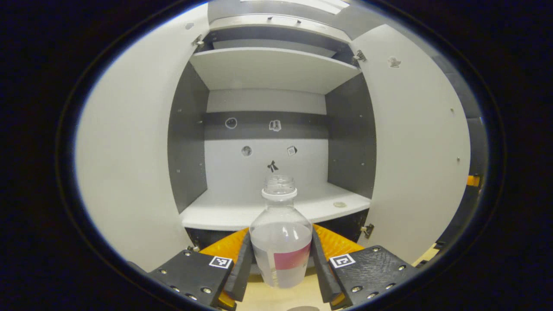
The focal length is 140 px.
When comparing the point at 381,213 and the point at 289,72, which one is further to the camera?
the point at 289,72

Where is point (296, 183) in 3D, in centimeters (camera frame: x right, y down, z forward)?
(8.5, 12.1, 56.1)

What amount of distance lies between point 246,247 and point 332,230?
1.607ft

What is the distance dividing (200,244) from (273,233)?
339mm

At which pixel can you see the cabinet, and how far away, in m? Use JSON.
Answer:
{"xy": [267, 129], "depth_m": 0.520}

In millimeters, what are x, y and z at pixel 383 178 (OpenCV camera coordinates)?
(283, 62, 276)

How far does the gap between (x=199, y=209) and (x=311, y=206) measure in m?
0.297

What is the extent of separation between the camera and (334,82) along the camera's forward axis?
0.428m

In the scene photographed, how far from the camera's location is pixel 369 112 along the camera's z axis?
32.0cm

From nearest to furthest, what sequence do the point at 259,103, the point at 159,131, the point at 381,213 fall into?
the point at 159,131 → the point at 381,213 → the point at 259,103

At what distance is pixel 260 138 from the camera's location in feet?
1.698

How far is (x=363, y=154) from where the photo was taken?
36.3 cm

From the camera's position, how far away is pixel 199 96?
1.231ft

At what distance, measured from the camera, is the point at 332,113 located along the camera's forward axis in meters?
0.527

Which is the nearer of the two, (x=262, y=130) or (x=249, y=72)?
(x=249, y=72)

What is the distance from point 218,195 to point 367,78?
0.654 meters

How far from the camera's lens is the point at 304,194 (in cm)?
44.8

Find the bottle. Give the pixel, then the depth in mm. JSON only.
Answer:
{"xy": [281, 242], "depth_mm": 95}

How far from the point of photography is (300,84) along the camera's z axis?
46.8 centimetres
